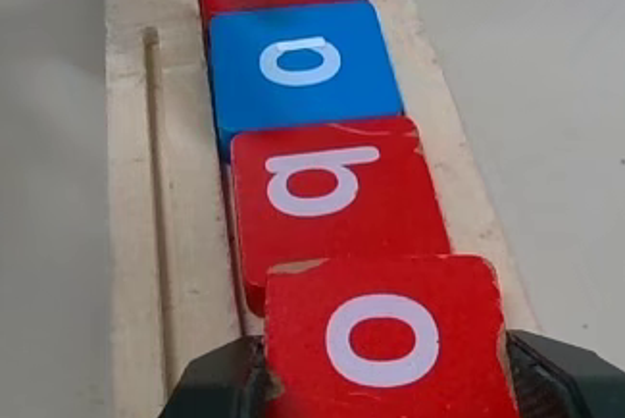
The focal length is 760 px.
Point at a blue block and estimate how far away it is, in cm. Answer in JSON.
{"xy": [300, 64], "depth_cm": 12.6}
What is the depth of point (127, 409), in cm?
10.1
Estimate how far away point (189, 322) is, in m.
0.108
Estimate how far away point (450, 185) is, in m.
0.119
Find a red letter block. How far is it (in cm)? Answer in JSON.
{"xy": [393, 401], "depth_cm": 8.8}
